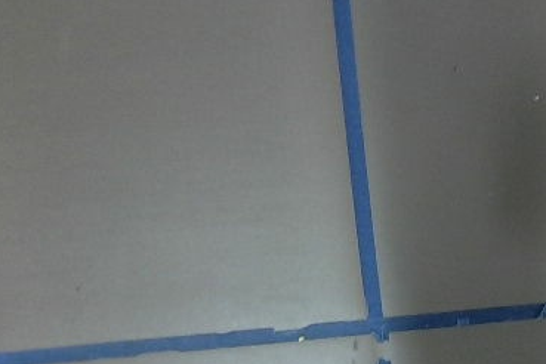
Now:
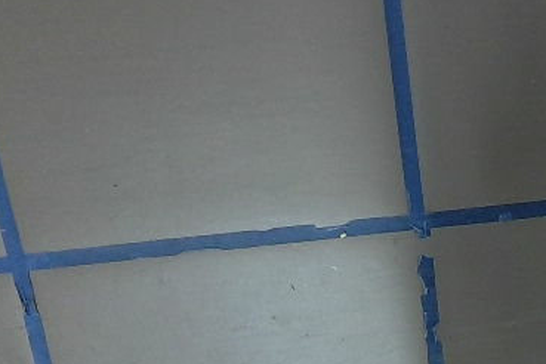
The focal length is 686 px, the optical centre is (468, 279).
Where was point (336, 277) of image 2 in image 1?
out of view
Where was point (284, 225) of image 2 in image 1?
[243, 328]
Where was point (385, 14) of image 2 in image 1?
[346, 128]
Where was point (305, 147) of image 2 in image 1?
[266, 252]
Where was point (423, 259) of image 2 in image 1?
[381, 363]
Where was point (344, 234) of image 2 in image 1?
[302, 337]
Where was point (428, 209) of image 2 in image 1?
[386, 314]
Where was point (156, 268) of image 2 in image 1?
out of view
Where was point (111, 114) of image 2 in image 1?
[77, 220]
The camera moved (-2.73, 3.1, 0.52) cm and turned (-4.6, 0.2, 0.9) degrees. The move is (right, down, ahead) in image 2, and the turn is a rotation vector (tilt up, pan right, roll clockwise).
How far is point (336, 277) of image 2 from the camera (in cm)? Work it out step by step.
Match in image 1: out of view, so can't triangulate
Depth by eye ~ 42.3 cm
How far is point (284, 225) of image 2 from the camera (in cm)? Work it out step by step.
Match in image 1: (243, 328)
Lens distortion: small
Corrected for the turn = (243, 328) rotated by (4.6, -0.2, -0.9) degrees = (241, 276)
Parallax in y = 276 - 225 = 51 px
Pixels from centre = 276 - 279 = -3 px
Depth = (focal length * move down - pixels from centre * move ahead) / parallax = (686 * 3.1 - (-3) * 0.52) / 51 = (2126.6 - (-1.56)) / 51 = 2128.16 / 51 = 41.7 cm
